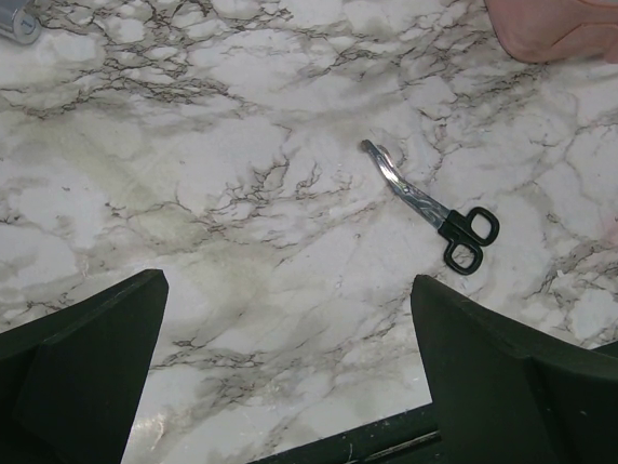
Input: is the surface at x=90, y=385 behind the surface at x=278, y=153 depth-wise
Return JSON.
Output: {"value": false}
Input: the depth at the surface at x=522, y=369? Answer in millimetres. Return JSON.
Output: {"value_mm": 74}
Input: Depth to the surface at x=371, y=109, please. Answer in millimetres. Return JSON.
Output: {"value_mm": 372}
